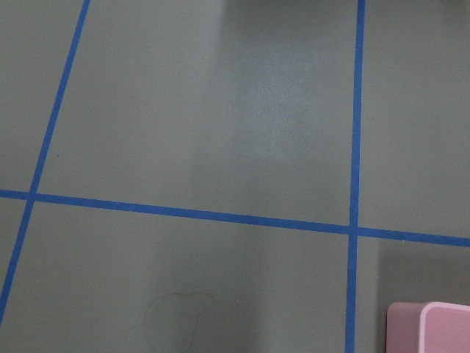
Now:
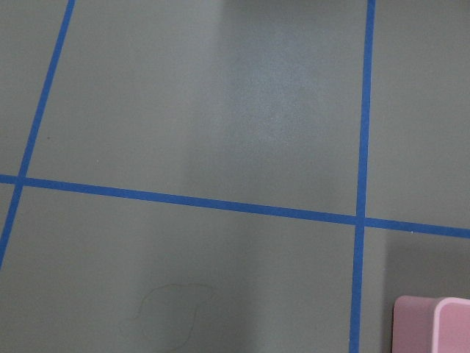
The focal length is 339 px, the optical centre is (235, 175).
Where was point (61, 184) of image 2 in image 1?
[70, 199]
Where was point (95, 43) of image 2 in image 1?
[101, 65]
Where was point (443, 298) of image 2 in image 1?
[428, 303]
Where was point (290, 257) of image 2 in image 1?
[287, 265]
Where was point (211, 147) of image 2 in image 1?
[211, 162]
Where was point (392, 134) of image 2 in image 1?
[382, 147]
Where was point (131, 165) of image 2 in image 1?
[136, 180]
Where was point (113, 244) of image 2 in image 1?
[119, 256]
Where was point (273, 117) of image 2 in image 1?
[269, 133]
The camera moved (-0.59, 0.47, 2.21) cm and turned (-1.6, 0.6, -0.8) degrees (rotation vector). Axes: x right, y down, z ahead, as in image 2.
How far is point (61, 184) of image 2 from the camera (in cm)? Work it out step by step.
In image 1: (70, 199)
Lens distortion: small
Corrected for the turn = (70, 199) rotated by (1.6, -0.6, 0.8) degrees = (66, 187)
Parallax in x = 66 − 61 = 5 px, too small to triangulate
Depth by eye ≈ 40.4 cm
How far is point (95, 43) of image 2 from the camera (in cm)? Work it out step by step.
In image 1: (101, 65)
Lens distortion: small
Corrected for the turn = (101, 65) rotated by (1.6, -0.6, 0.8) degrees = (97, 52)
Parallax in y = 52 − 43 = 9 px, too small to triangulate
Depth by eye ≈ 44.4 cm
